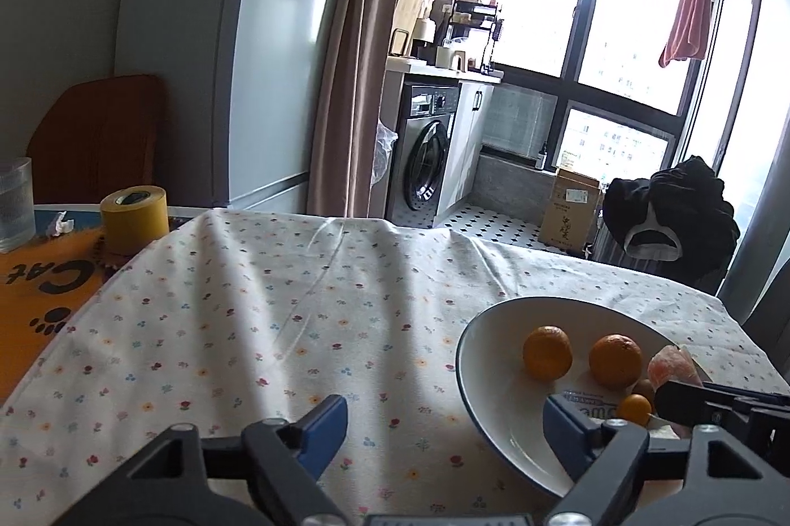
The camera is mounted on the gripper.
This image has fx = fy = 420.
Input: To hold on to the yellow tape roll with a single half-width crop, which side should I cut away, left or right?
Output: right
Input: To help a person at the camera spot the small orange fruit at (547, 354), should I tell them it's left or right of the yellow tape roll?
Output: right
Input: Starting from the centre of the picture, which direction leads toward the brownish fruit at (635, 408), left or right?
Output: right
Input: Would a gripper nudging the small orange fruit at (547, 354) straight to the image's closest side edge push it right or left?
Output: right
Input: Suppose you trimmed away the left half of the picture. Would most of the brownish fruit at (635, 408) remain?
Output: yes
